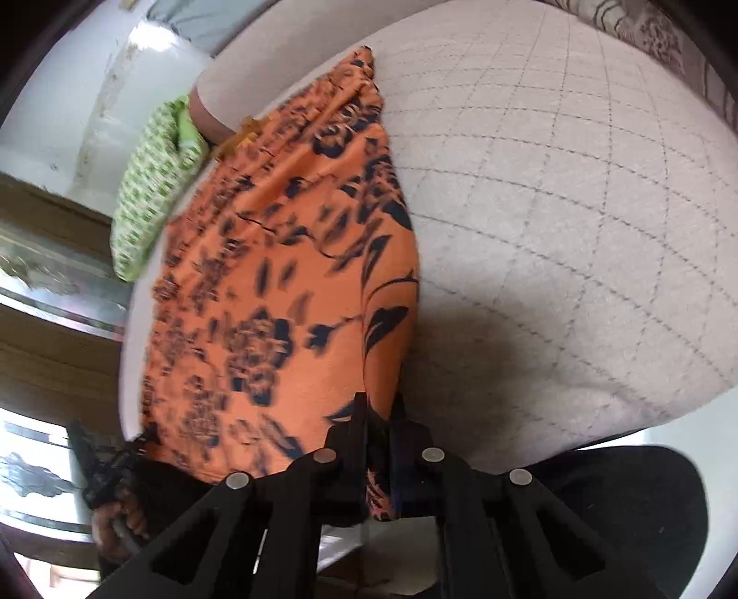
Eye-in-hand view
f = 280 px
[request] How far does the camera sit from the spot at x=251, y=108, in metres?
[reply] Approximately 0.495 m
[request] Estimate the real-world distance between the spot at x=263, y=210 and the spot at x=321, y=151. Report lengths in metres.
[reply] Approximately 0.078 m
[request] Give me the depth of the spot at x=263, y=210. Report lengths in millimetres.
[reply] Approximately 241 mm
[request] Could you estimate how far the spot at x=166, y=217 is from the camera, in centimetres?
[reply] Approximately 60.7 cm
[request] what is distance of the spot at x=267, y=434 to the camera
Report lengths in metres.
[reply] Approximately 0.172 m
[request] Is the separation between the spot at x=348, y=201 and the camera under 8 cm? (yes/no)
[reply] No
